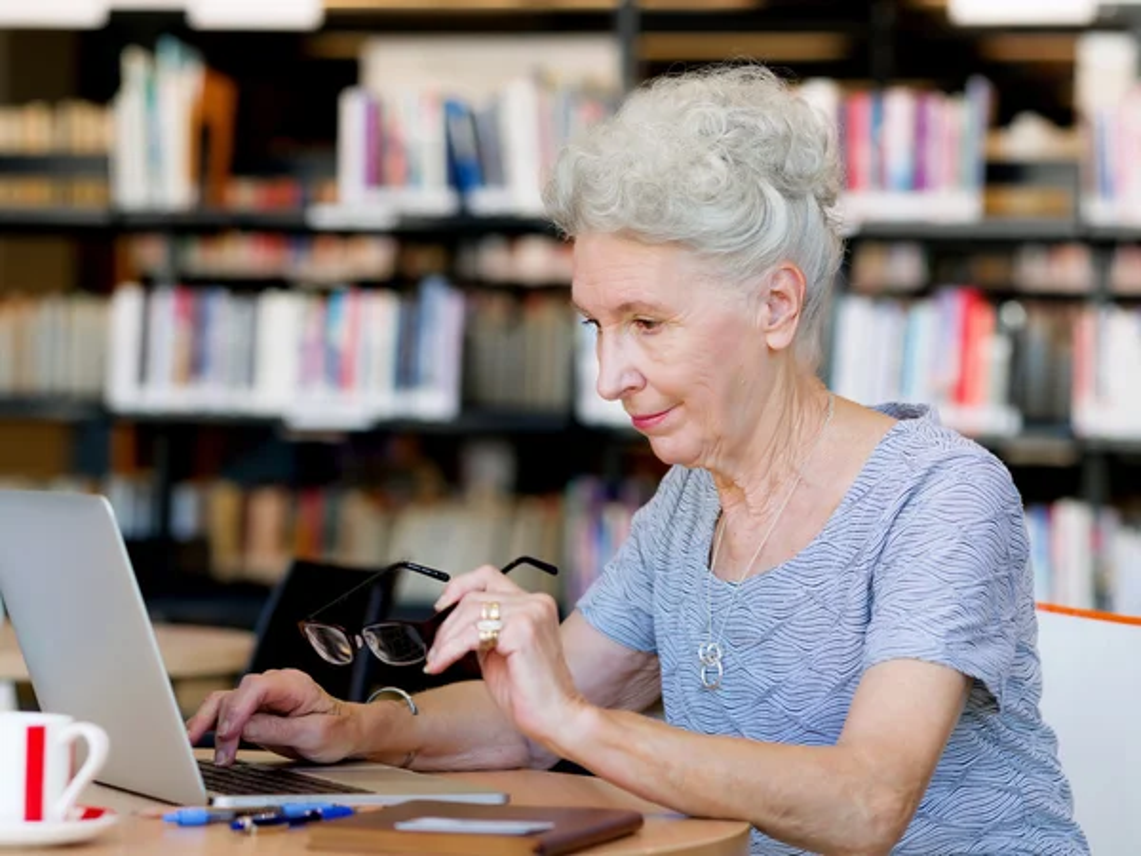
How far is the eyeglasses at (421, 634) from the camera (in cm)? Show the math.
Edge pixels: (300, 629), (557, 570)
True span across the line of sight ≈ 17.8 cm
Span in the image = √((557 - 300)² + (629 - 570)²) = 264 px
Focal length ≈ 2500 px
Distance from the camera = focal length · true span / span in the image = 2500 · 17.8 / 264 = 168.6 cm
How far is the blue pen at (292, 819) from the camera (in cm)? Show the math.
Edge pixels: (229, 822), (354, 808)
True span across the line of sight ≈ 7.9 cm
Span in the image = √((354 - 229)² + (822 - 808)²) = 126 px
Distance from the camera = focal length · true span / span in the image = 2500 · 7.9 / 126 = 156.7 cm
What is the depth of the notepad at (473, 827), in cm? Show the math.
Edge pixels: (395, 823), (552, 829)
True span across the line of sight ≈ 9.3 cm
Span in the image = √((552 - 395)² + (829 - 823)²) = 157 px
Distance from the camera = focal length · true span / span in the image = 2500 · 9.3 / 157 = 148.1 cm
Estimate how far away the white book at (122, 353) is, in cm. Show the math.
Edge pixels: (128, 283), (121, 408)
True span across the line of sight ≈ 22.6 cm
Span in the image = √((128 - 121)² + (408 - 283)²) = 125 px
Distance from the camera = focal length · true span / span in the image = 2500 · 22.6 / 125 = 452.0 cm
